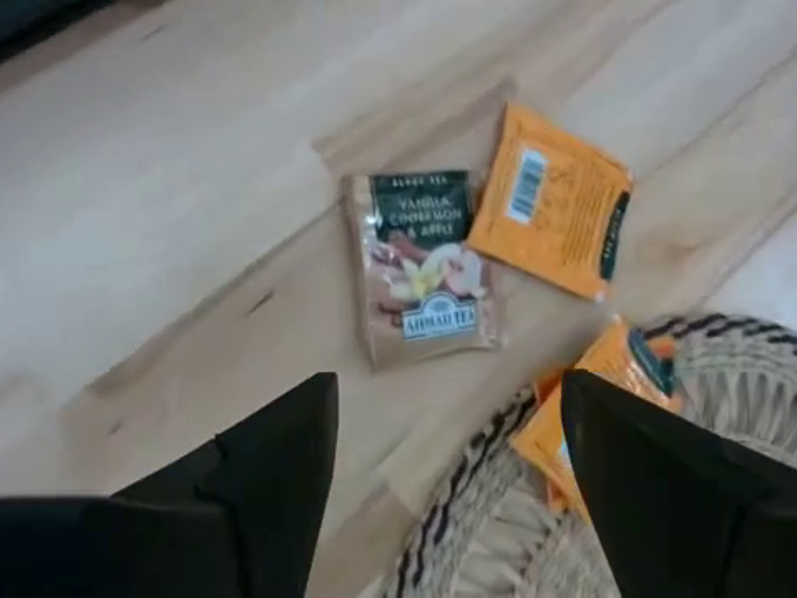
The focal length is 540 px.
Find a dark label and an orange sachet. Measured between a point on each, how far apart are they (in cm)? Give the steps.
Dark label: pixel (422, 200), depth ≈ 21.2 cm
Orange sachet: pixel (558, 185), depth ≈ 23.0 cm
Offset across the image ≈ 6.0 cm
Depth offset = 23.0 - 21.2 = 1.8 cm
Total distance = √(offset across the image² + depth offset²) = √(6.0² + 1.8²) = 6.3 cm
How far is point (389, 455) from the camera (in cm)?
21.6
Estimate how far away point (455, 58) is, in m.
0.22
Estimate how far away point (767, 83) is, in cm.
28.0
